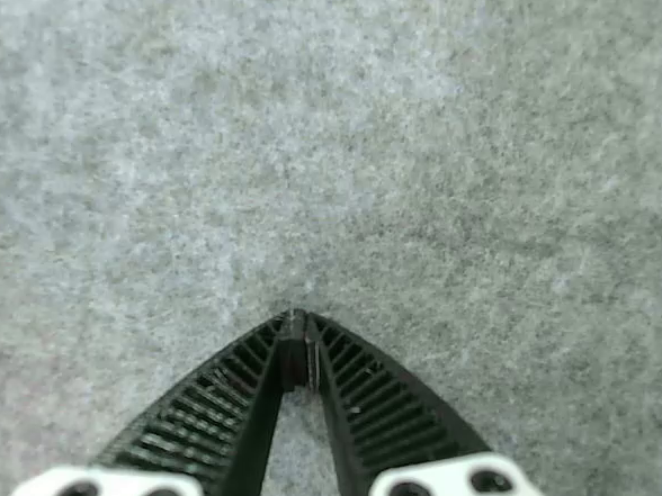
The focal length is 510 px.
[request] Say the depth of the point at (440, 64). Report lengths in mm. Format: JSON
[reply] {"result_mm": 119}
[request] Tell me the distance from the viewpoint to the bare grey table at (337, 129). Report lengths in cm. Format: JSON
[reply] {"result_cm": 11.9}
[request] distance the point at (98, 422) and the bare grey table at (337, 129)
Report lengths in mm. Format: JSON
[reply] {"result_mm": 88}
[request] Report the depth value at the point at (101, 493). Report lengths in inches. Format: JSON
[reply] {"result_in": 2.8}
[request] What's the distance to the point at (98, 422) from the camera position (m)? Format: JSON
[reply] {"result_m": 0.120}
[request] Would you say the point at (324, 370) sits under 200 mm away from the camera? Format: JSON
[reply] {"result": true}
